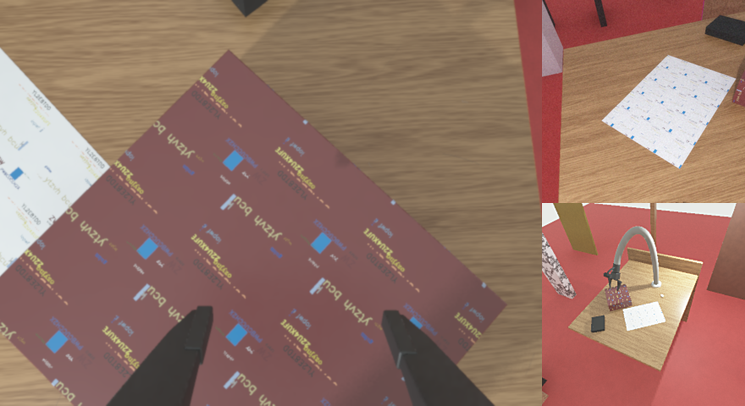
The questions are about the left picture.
The image puts the box at pixel (242, 251) at a depth of 198 millimeters.
The camera sees point (226, 306) at a depth of 195 millimeters.
The image puts point (148, 382) at a depth of 115 millimeters.
Seen from the camera, point (187, 292) lies at a depth of 196 millimeters.
Measured from the camera, point (307, 314) is 194 millimeters away.
The z-distance from the camera to point (480, 115) is 278 millimeters.
